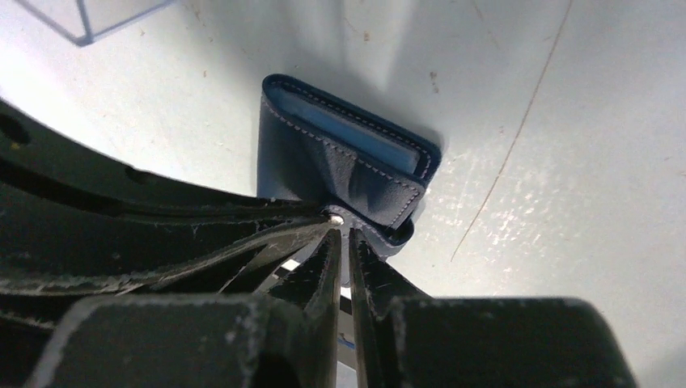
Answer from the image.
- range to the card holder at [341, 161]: 14.0 cm
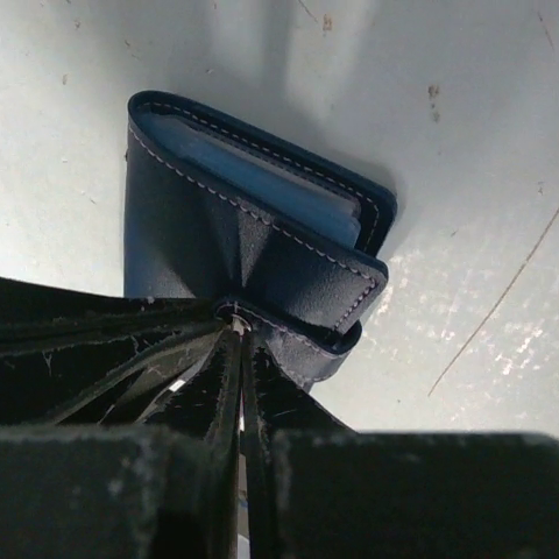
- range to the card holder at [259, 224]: 12.6 cm
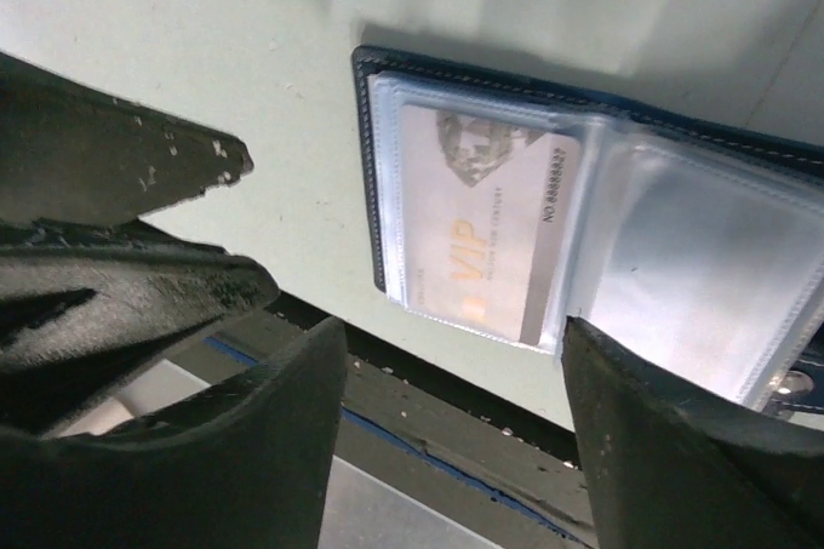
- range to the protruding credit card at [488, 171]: 15.7 cm
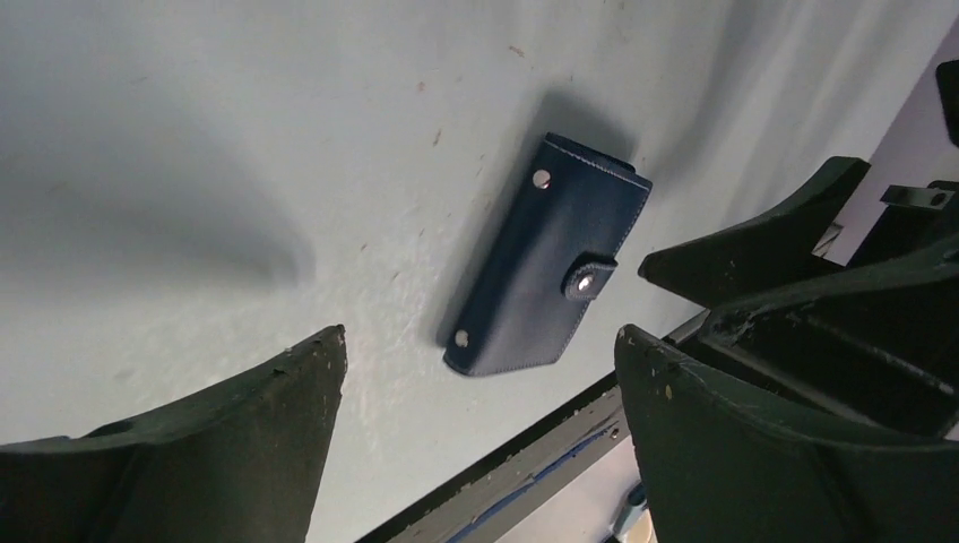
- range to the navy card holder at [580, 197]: 19.2 cm
